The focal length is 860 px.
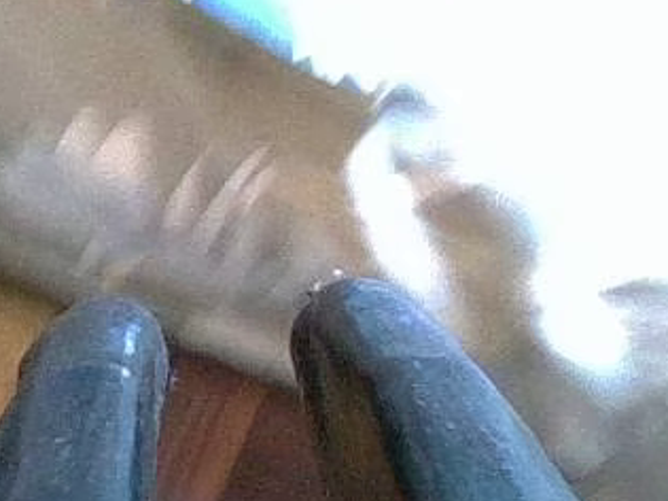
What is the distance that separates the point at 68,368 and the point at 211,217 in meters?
0.248

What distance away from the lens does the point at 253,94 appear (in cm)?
27.7

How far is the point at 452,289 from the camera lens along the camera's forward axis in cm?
31.1

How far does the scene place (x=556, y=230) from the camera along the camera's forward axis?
0.290m

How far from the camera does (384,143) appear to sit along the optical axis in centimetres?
28.0

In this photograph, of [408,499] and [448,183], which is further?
[448,183]

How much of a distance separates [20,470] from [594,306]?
270mm

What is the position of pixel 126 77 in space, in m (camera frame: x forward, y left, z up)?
(0.280, 0.071, 0.058)

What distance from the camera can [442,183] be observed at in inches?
11.20

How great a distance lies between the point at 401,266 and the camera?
30.7 cm

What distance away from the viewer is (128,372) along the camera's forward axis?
0.234 feet

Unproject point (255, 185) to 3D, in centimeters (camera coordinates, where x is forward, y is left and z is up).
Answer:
(29.8, 2.9, 2.3)

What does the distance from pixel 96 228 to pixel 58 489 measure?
0.302m

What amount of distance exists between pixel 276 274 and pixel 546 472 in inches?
10.62

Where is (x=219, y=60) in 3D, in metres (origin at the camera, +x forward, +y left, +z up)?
(0.273, 0.038, 0.061)

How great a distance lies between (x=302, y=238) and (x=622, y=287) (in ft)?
0.362

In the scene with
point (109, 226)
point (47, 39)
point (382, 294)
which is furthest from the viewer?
point (109, 226)

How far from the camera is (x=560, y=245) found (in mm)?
292

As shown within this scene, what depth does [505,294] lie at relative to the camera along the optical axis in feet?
1.011

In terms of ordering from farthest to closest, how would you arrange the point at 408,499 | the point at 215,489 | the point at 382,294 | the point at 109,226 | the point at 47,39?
the point at 215,489 → the point at 109,226 → the point at 47,39 → the point at 382,294 → the point at 408,499

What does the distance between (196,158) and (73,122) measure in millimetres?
47

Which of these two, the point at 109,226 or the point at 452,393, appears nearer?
the point at 452,393
